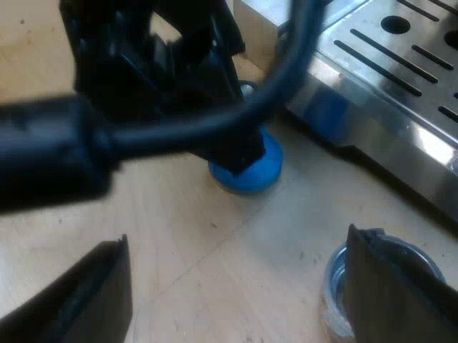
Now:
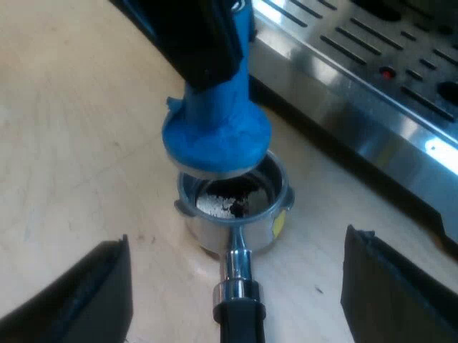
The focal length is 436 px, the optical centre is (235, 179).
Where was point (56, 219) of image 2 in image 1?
[162, 319]
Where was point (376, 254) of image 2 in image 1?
on the gripper
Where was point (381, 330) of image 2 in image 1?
on the gripper
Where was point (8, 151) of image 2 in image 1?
[110, 237]
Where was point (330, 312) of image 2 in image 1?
out of view
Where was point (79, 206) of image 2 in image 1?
[183, 302]
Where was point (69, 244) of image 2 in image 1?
out of view
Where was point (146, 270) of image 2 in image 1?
out of view
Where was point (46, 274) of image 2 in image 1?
out of view
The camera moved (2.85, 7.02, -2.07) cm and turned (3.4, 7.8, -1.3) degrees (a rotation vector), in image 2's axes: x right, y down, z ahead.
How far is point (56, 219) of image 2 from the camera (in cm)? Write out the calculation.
Same point in image 1: (162, 319)
Lens distortion: small
With the camera's turn undone = (162, 319) rotated by (-3.4, -7.8, 1.3) degrees = (93, 351)
Shift in y = 351 - 219 = 132 px
Pixels from centre = 351 - 179 = 172 px
Depth = (focal length × move down - pixels from centre × move ahead) / shift = (436 × 7.02 - 172 × (-2.07)) / 132 = (3060.72 - (-356.04)) / 132 = 3416.76 / 132 = 25.9 cm
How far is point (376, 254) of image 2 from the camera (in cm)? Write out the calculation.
Same point in image 1: it moves with the camera, so can't triangulate
Estimated depth ≈ 10.2 cm
